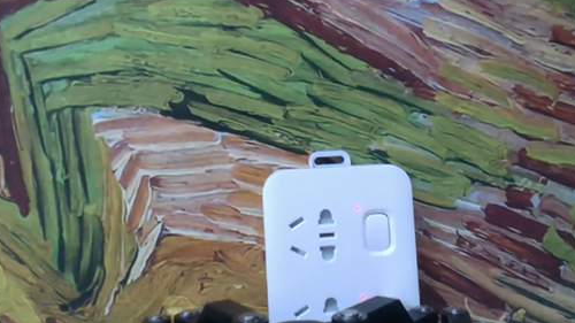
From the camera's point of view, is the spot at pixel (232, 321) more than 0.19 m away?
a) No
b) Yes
a
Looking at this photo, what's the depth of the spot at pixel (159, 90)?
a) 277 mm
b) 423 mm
a
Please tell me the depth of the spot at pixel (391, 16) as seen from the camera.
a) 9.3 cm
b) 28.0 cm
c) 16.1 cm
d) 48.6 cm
b
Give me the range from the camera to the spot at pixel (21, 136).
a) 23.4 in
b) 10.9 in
b
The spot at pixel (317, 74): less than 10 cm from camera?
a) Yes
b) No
b
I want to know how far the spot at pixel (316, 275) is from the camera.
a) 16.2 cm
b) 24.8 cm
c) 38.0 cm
b
